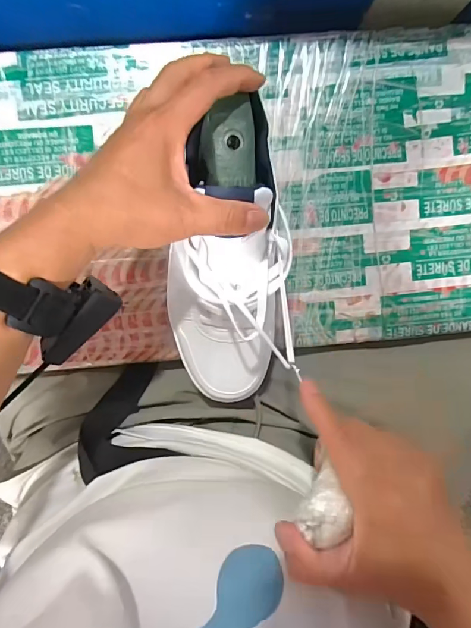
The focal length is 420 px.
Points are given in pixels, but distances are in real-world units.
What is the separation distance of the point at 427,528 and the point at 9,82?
51.8 cm

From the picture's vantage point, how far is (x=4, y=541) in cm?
38.9

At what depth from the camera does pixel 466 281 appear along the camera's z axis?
45.3 cm

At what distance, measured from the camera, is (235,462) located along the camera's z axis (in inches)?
14.75

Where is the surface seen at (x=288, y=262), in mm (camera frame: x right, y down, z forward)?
(43, -42, 341)

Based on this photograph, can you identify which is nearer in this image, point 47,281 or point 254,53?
point 47,281

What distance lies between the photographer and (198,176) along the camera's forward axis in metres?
0.33

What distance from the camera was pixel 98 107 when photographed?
16.36 inches

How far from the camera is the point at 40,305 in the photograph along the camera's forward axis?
269 millimetres

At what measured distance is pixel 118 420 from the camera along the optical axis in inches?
16.29

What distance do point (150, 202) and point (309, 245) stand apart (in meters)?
0.21

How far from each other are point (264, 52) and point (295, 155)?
0.10 meters

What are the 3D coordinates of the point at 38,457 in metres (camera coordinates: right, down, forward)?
(-0.190, 0.139, 0.404)

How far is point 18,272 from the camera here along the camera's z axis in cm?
25.9

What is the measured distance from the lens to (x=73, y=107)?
414 millimetres

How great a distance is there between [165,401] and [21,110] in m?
0.33

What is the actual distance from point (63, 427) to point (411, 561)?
0.33m

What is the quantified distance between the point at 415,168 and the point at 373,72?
0.10 m

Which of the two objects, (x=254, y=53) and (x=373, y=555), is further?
(x=254, y=53)

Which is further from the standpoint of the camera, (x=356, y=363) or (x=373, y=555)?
(x=356, y=363)

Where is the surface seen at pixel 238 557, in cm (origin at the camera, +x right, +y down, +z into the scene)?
(0.2, 16.6, 28.5)
